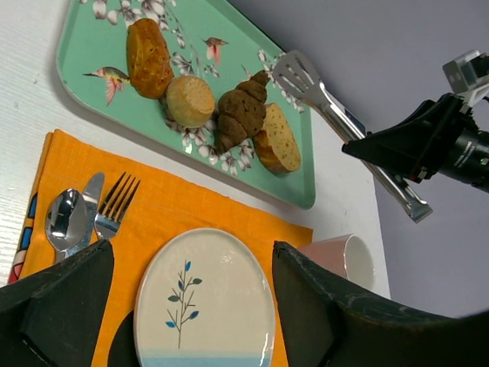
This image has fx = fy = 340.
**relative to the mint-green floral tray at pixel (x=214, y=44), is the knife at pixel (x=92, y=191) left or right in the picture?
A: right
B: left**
B

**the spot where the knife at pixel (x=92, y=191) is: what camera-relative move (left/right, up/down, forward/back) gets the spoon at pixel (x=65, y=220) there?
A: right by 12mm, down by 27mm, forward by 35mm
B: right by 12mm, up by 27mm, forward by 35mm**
B

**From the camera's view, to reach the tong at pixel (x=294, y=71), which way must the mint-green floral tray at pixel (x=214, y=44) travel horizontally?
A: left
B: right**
B

